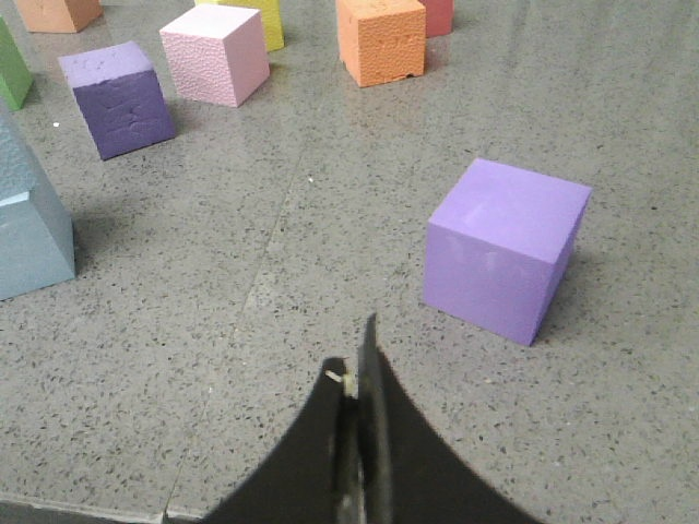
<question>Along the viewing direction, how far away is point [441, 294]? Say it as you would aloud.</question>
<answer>Twenty-eight centimetres.</answer>
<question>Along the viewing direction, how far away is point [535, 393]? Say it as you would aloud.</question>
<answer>Twenty-five centimetres.</answer>
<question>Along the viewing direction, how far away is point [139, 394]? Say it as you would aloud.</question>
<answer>Twenty-six centimetres.</answer>
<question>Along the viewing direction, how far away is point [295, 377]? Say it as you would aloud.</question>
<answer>Twenty-six centimetres.</answer>
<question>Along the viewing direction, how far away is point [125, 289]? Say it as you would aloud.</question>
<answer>Thirty-one centimetres.</answer>
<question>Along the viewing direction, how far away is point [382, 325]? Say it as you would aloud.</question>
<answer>Twenty-eight centimetres.</answer>
